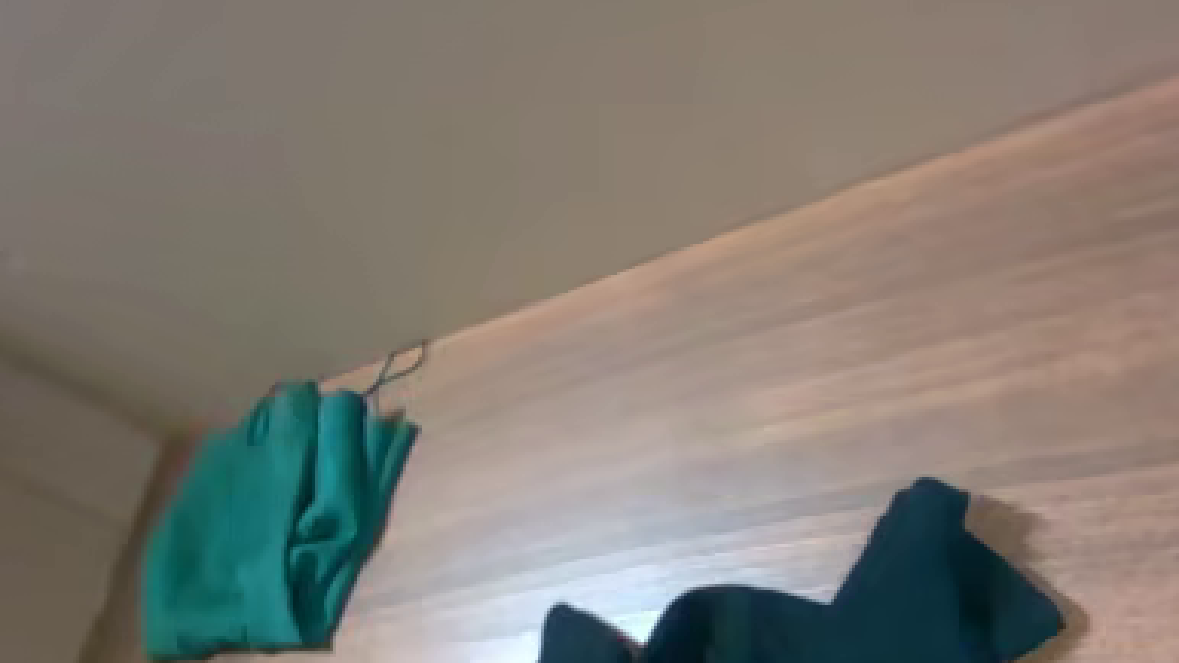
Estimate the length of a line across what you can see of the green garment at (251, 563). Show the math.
Physical size ≈ 23.6 cm
Edges: (209, 656), (329, 395)
Size in the image = √((329 - 209)² + (656 - 395)²) = 287 px
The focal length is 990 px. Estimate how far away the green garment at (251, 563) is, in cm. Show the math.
Depth = focal length · physical size / size in the image = 990 · 23.6 / 287 = 81.4 cm
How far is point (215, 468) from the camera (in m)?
0.913
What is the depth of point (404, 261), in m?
0.757
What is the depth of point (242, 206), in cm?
71.7
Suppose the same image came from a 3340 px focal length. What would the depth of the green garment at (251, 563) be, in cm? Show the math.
Depth = focal length · physical size / size in the image = 3340 · 23.6 / 287 = 274.6 cm
